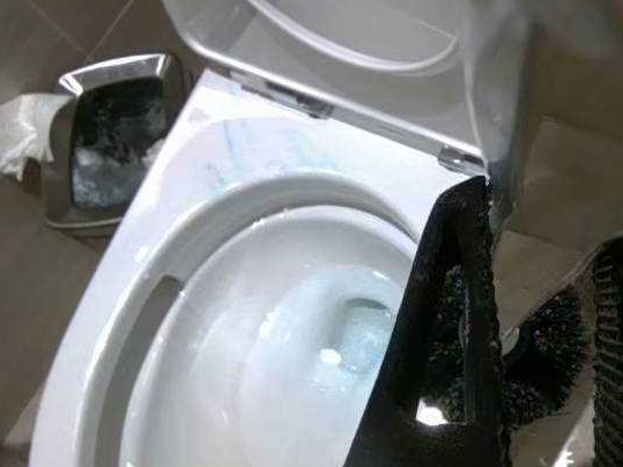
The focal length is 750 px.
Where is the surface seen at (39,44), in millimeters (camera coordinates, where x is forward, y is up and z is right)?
(968, 225, -314)

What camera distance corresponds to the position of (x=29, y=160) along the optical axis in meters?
0.99

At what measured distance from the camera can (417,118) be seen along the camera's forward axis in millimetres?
605

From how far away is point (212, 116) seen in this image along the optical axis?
74.1 centimetres

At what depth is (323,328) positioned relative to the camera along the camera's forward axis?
0.82 meters

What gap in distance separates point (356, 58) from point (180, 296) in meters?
0.32

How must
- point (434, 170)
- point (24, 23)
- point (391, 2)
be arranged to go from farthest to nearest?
point (24, 23) → point (434, 170) → point (391, 2)

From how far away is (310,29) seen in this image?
1.963 feet

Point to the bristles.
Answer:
(546,364)

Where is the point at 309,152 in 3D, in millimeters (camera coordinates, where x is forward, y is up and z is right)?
(694, 75, 0)

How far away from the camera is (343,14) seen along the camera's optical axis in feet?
1.89

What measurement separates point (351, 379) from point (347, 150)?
0.842 ft

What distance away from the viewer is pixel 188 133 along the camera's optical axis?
2.431ft

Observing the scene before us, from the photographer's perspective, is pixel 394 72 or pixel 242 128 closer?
pixel 394 72

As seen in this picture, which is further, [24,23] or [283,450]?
[24,23]

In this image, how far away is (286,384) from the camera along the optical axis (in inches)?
31.57

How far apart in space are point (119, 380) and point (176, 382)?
6.5 cm

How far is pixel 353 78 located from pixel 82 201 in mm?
447
